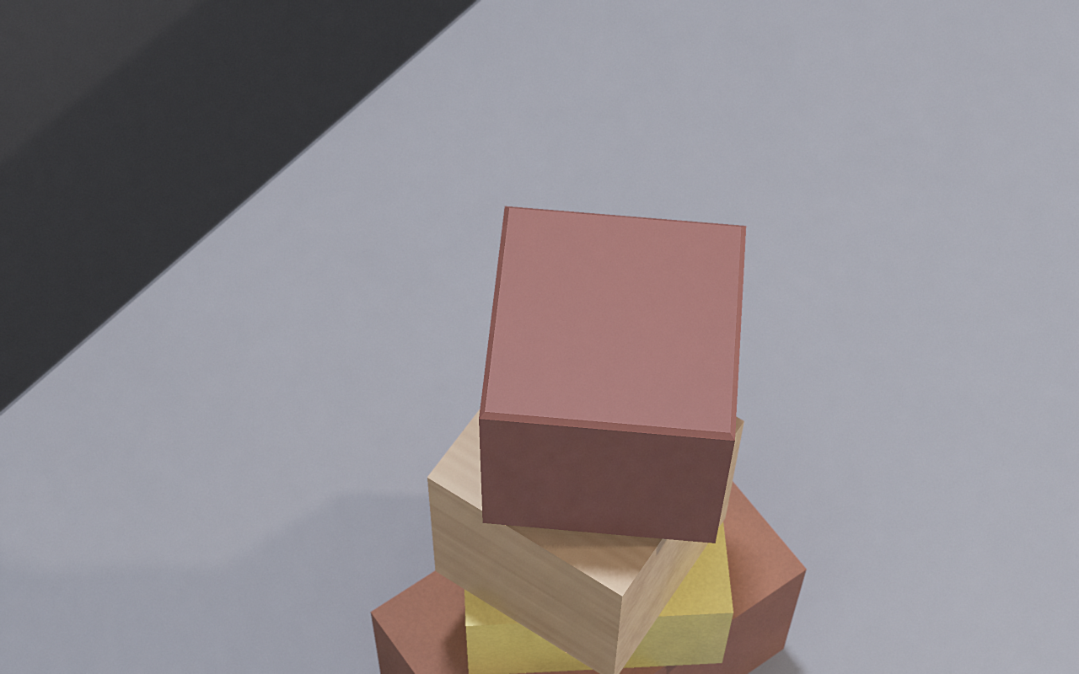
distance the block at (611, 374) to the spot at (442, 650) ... 0.115 m
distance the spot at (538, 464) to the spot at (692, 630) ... 0.082 m
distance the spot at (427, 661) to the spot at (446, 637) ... 0.007 m
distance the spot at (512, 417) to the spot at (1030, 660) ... 0.197 m
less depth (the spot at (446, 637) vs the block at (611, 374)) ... The block at (611, 374)
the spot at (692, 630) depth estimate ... 0.423 m
